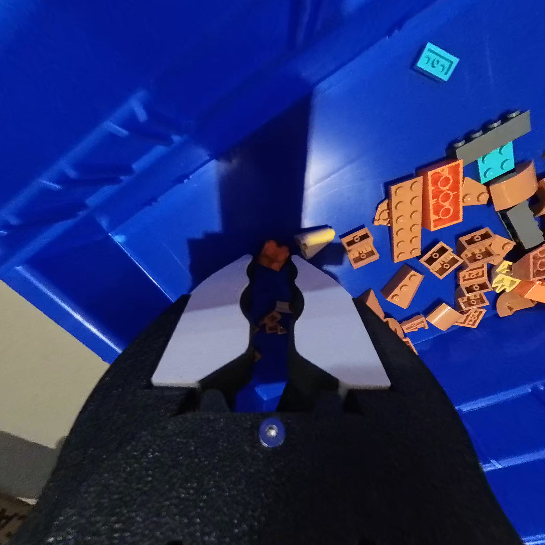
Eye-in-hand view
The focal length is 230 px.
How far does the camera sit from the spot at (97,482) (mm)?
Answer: 42 millimeters
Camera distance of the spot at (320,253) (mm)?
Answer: 144 millimeters
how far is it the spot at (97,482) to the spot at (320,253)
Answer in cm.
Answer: 13.0 centimeters
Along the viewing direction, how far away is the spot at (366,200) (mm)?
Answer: 130 millimeters
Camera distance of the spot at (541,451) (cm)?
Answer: 11.0 centimeters
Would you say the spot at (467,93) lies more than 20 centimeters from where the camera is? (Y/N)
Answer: N
